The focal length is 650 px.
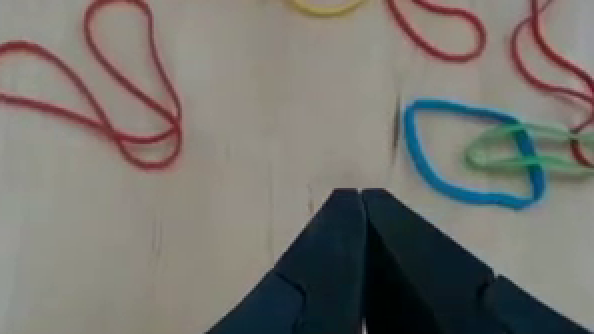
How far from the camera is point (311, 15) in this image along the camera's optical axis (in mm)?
290

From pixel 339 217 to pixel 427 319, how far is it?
28mm

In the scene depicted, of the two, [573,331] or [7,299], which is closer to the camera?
[573,331]

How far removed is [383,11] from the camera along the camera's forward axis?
0.986 ft

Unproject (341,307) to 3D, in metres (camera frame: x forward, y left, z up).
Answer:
(0.068, -0.004, -0.014)

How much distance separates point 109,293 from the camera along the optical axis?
233 mm

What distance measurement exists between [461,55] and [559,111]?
5.3 centimetres

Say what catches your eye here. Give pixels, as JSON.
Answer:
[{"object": "blue band", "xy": [529, 165]}]

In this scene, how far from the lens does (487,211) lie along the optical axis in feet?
0.92

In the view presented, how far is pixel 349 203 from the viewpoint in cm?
10.1

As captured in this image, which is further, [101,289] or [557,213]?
[557,213]

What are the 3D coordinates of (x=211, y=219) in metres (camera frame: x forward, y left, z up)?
(0.250, 0.033, -0.019)

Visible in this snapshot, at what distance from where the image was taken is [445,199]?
0.907 ft

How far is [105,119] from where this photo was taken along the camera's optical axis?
0.827ft

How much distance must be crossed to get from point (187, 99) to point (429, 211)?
0.361 feet

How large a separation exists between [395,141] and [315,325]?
0.727 ft

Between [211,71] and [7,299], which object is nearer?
[7,299]

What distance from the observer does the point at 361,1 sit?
0.979ft
